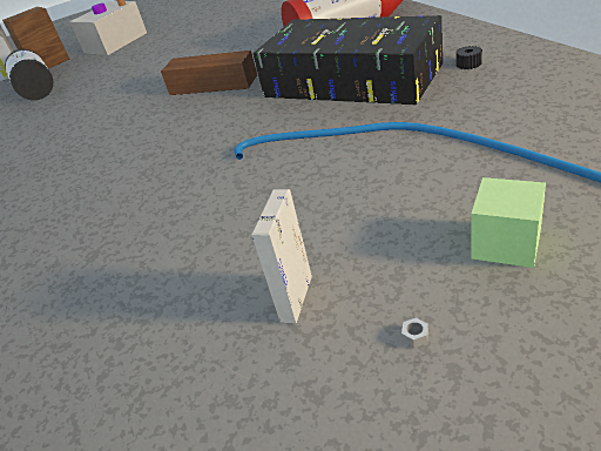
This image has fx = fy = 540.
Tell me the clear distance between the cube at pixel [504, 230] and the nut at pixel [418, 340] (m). 0.061
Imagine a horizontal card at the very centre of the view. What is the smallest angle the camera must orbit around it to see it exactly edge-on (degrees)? 38
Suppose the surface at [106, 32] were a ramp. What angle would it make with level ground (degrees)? 89
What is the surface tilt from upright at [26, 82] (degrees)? 0
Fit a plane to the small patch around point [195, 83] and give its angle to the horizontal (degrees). 90
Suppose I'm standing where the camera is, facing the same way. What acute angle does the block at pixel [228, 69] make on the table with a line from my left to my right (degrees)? 13
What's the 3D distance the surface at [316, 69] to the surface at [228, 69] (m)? 0.113
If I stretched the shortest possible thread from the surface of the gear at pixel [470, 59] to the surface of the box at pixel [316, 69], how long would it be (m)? 0.013
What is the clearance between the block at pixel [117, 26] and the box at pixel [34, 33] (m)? 0.022
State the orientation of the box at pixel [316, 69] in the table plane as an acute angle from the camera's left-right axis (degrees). 27
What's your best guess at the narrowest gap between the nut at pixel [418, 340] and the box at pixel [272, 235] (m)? 0.061
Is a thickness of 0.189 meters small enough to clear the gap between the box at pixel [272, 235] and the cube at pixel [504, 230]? No.
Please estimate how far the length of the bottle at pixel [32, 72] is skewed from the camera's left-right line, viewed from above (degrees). 59
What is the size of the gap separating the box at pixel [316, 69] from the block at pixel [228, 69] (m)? 0.029
